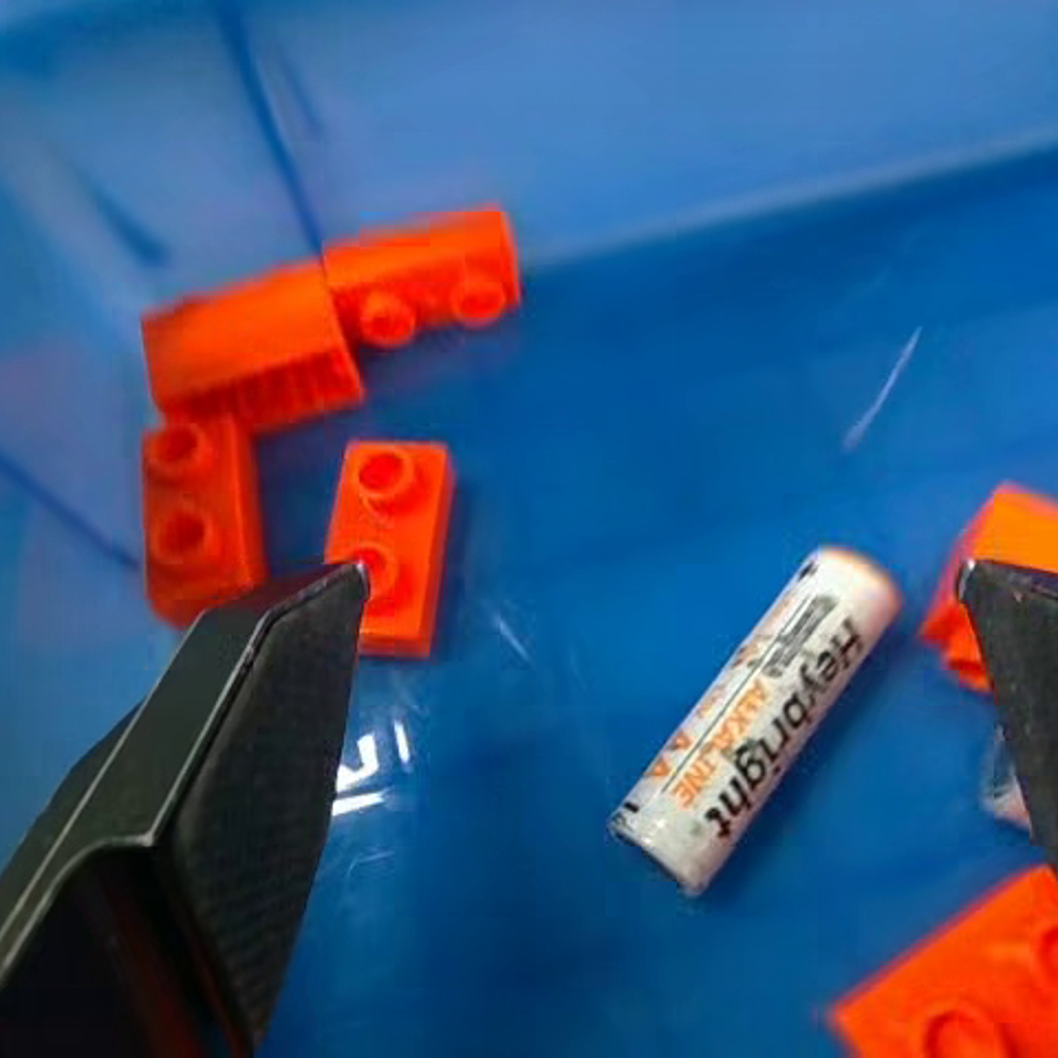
Quick one: in the image, is the orange bricks down or up from the battery?
Up.
To bring the orange bricks to the battery, is the motion to the right or to the left in the image?
Right.
